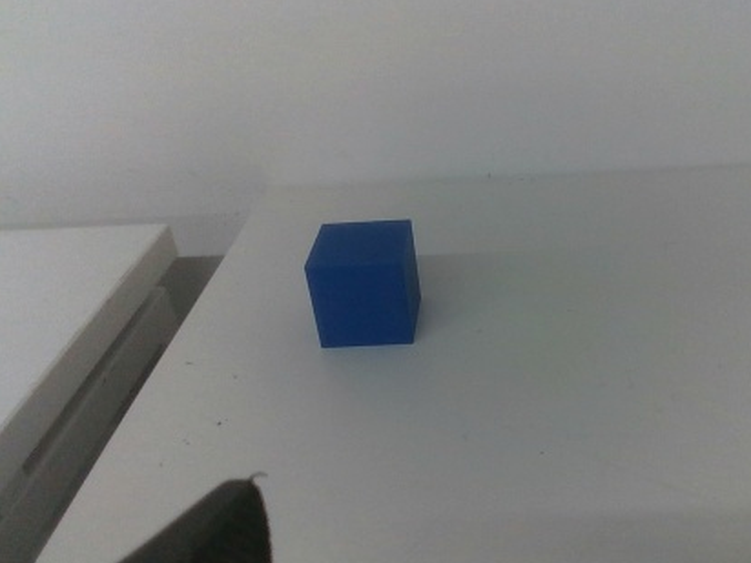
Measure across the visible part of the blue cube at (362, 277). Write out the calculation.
Actual size ≈ 6.7 cm
Opposite edges: (359, 223), (366, 345)
Size in pixels = √((366 − 359)² + (345 − 223)²) = 122 px
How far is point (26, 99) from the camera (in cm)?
59.2
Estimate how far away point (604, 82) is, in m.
0.577
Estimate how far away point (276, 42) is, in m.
0.568
